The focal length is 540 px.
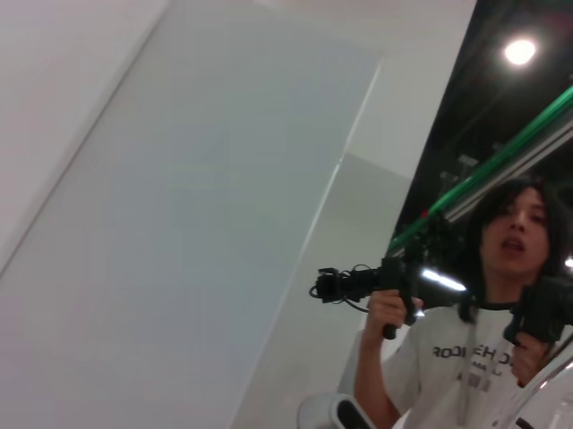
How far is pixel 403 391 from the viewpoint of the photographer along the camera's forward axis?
1079 millimetres

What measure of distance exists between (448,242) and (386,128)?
2.838 ft

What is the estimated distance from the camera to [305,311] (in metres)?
1.852

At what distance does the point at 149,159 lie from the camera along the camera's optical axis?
2.692 ft

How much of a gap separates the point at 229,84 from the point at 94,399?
0.507 m

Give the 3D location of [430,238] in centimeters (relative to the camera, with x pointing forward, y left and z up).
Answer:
(125.7, -34.4, -5.1)

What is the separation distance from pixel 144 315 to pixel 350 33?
1630 mm

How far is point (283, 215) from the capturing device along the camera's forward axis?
845 millimetres

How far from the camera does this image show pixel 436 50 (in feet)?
6.964

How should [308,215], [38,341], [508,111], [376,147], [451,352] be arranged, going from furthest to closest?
[508,111]
[376,147]
[451,352]
[308,215]
[38,341]

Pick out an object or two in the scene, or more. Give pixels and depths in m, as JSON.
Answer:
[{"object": "person", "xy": [484, 340], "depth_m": 1.013}]

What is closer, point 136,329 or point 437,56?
point 136,329

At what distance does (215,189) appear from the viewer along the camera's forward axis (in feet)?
2.724

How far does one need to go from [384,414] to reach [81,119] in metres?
0.765

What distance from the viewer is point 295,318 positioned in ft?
6.046

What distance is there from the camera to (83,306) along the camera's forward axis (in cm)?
74.3

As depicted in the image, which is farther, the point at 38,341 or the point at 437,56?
the point at 437,56

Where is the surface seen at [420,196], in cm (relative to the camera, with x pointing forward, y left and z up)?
(434.3, -111.0, 16.0)
